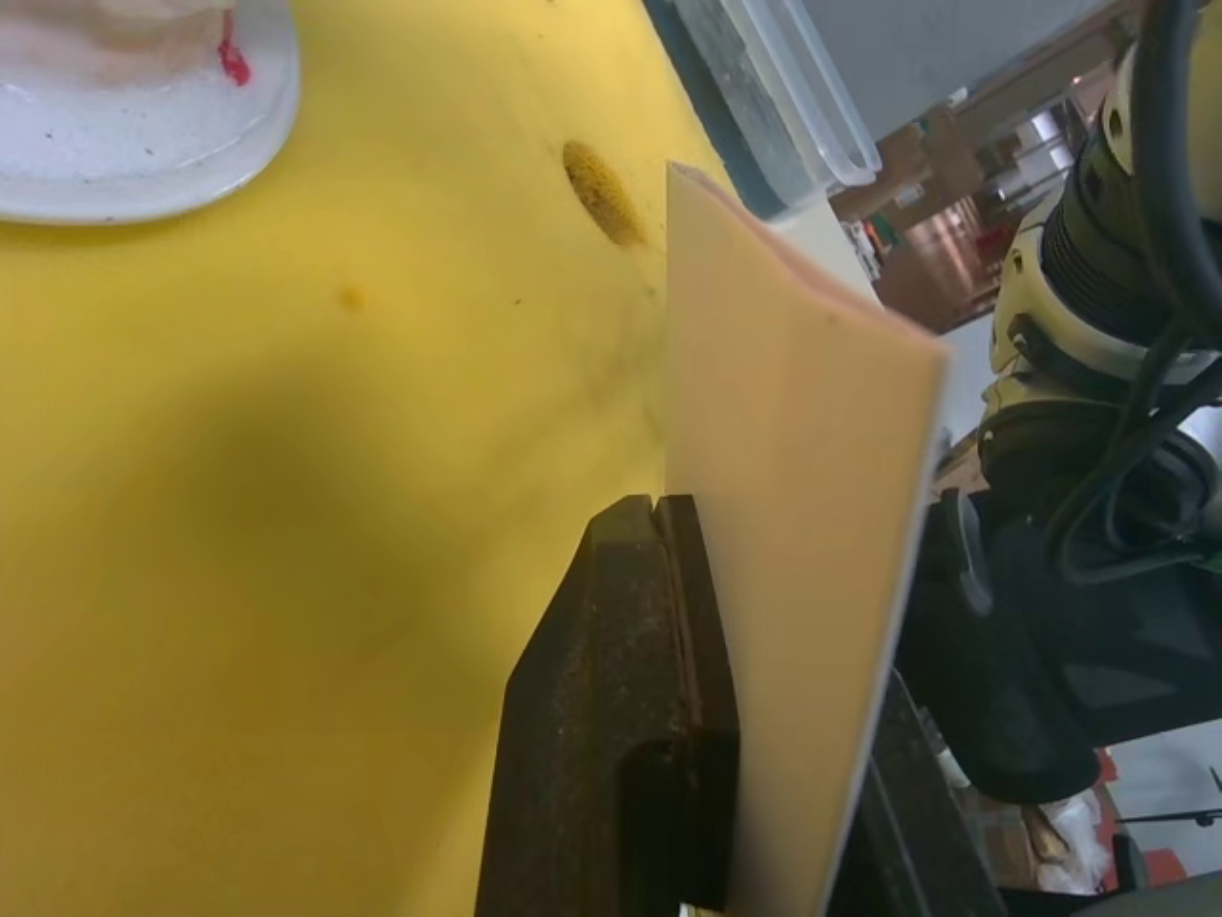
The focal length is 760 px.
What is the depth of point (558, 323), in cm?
20.2
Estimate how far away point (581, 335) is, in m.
0.210
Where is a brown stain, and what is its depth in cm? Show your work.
Pixel: (596, 182)
Opposite edges: (568, 142), (636, 245)
Apparent span = sqrt((636 - 568)^2 + (245 - 142)^2) = 123 px
Actual span ≈ 4.0 cm
Distance = focal length * actual span / apparent span = 760 * 4.0 / 123 = 24.7 cm
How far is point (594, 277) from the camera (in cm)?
22.7
